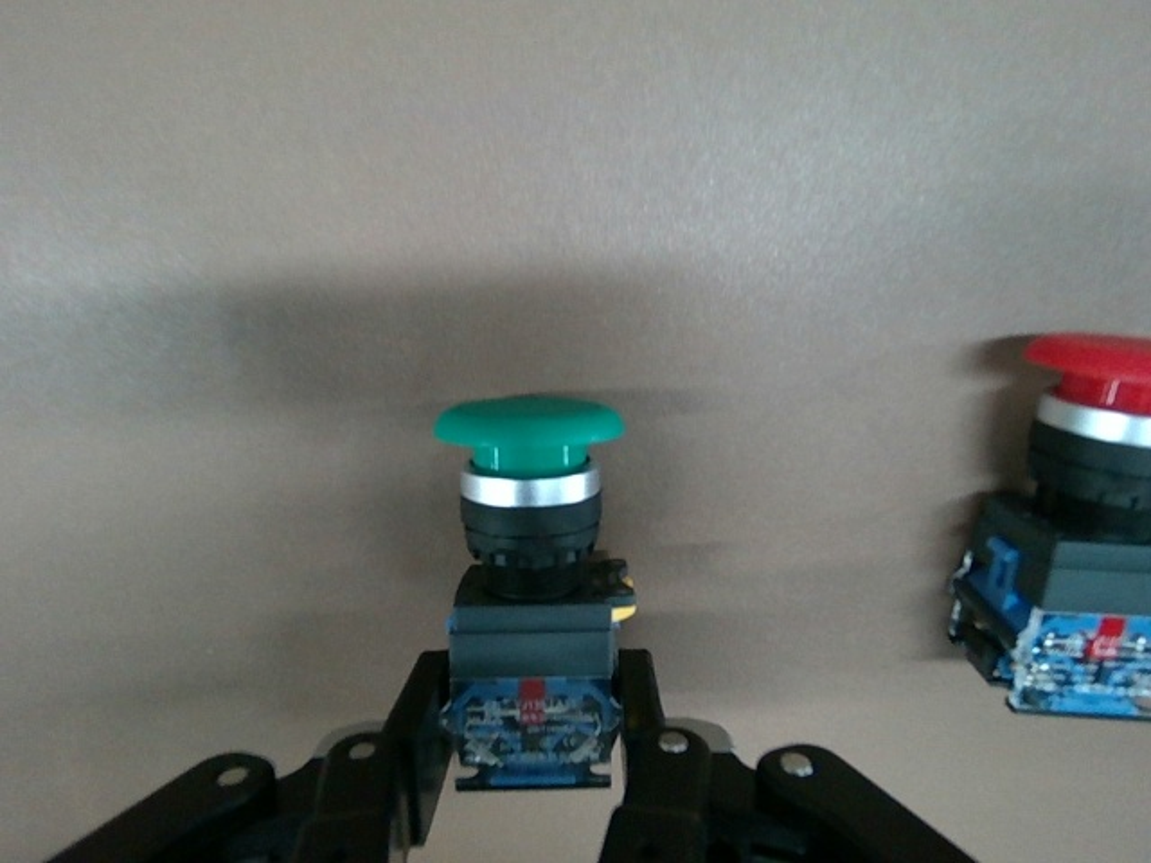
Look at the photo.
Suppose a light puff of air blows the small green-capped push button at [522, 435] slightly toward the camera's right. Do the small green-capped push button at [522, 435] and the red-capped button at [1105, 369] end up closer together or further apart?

Closer together.

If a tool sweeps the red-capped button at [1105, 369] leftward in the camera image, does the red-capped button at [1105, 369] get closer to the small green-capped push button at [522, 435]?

Yes.

